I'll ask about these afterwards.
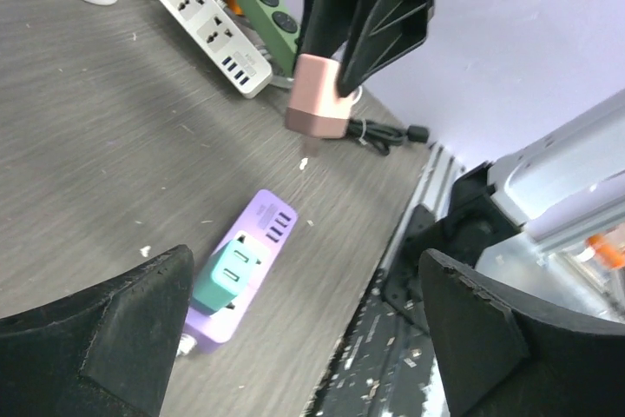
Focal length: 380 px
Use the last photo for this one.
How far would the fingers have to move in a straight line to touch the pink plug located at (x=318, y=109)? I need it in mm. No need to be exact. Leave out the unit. 104
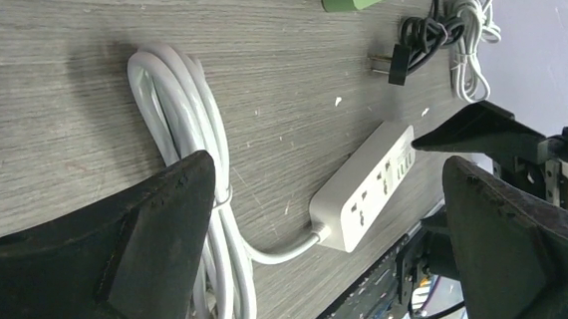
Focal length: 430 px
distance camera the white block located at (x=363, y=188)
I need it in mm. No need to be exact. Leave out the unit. 368
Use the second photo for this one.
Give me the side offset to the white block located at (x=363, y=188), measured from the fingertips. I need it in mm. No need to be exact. right 28
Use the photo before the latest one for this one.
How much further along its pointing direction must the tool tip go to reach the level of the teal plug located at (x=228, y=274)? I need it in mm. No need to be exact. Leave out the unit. 50
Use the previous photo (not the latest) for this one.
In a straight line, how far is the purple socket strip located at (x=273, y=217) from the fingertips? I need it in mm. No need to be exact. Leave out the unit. 220
